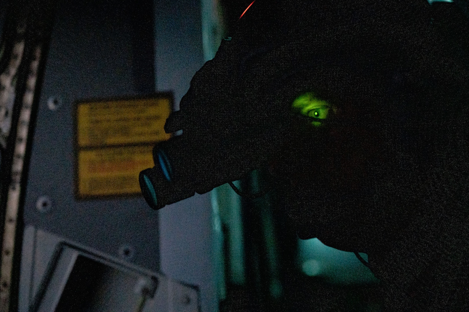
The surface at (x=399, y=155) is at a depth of 18.6 inches.
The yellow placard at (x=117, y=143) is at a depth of 32.4 inches.
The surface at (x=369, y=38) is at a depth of 17.9 inches.
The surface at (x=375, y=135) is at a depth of 19.2 inches.
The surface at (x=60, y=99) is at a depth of 34.4 inches.
